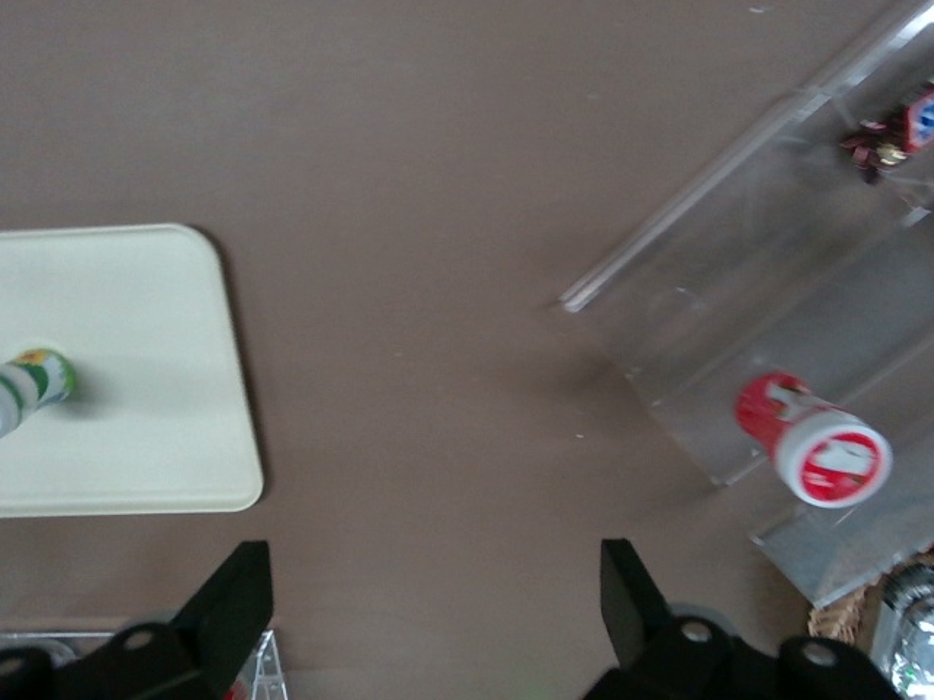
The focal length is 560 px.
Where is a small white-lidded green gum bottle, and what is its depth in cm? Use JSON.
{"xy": [37, 379], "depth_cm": 45.7}
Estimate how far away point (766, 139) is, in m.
0.41
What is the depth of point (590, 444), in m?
0.50
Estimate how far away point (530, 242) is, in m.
0.44
